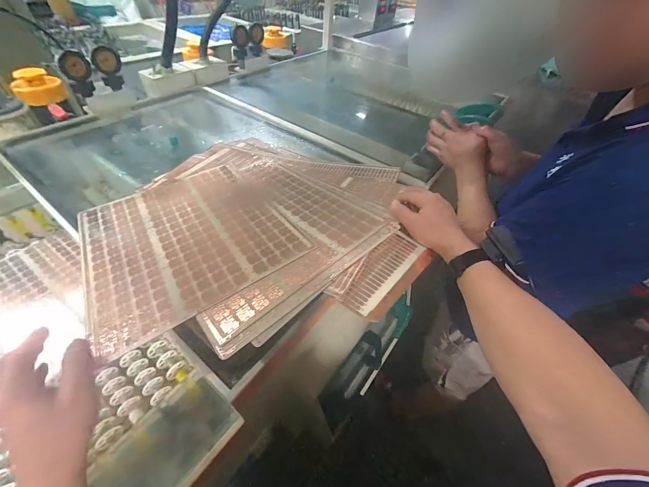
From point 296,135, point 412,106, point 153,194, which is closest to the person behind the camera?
point 153,194

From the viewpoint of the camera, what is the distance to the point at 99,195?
0.806 meters

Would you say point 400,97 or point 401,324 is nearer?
point 401,324

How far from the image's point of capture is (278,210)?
1.752 ft

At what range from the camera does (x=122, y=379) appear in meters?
0.535

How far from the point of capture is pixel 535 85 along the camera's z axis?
1.074 m

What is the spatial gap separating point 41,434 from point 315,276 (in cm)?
31.7

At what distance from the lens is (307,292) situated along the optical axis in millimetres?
386

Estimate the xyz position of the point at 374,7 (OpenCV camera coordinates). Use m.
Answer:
(0.310, -1.453, 1.692)

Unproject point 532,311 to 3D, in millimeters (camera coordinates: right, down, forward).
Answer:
(240, 79, 317)

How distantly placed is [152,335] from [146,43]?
248.9 centimetres

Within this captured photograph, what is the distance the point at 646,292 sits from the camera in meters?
1.158

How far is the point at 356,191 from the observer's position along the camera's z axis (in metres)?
0.570

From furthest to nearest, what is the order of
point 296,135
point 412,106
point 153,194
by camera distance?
point 412,106 > point 296,135 > point 153,194

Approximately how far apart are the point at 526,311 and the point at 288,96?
47.79 inches

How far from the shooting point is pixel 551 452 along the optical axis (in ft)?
0.874

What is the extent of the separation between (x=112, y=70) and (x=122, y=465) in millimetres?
1046

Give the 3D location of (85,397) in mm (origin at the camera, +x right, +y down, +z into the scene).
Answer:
(-249, 161, 286)

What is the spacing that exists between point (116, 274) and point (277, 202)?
11.69 inches

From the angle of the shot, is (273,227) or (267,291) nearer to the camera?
(267,291)

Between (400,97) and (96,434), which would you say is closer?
(96,434)

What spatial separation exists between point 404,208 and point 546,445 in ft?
1.109

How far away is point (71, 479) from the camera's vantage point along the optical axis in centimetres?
25.9
